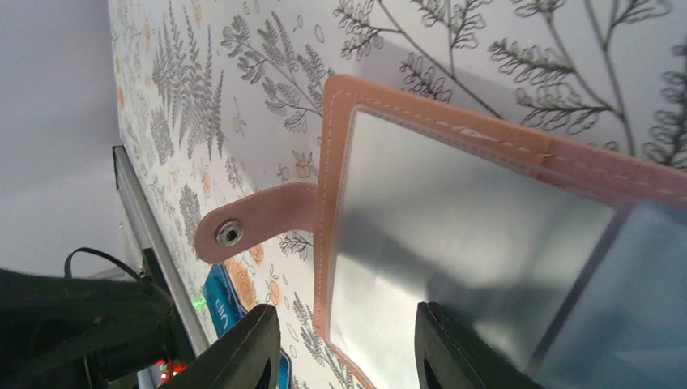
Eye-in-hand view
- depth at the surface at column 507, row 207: 7.1 cm
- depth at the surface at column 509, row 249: 7.3 cm
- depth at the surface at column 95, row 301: 10.1 cm
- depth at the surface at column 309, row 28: 12.2 cm
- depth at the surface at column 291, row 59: 13.3 cm
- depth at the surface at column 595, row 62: 6.1 cm
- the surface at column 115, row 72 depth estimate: 43.2 cm
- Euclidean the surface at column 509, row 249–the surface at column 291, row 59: 10.4 cm
